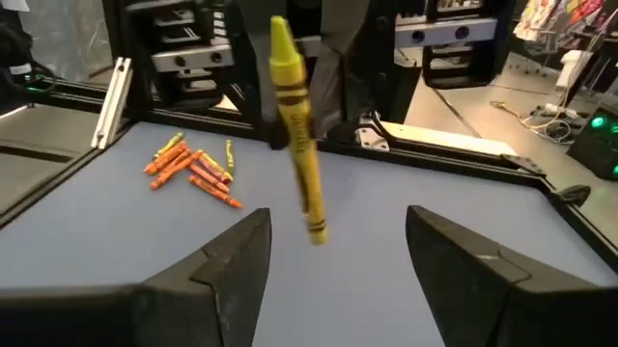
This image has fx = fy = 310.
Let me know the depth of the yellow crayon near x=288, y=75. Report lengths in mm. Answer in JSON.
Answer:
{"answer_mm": 90}
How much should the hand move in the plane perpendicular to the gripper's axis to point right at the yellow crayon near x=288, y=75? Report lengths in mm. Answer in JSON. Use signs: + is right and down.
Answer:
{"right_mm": -16, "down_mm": -50}
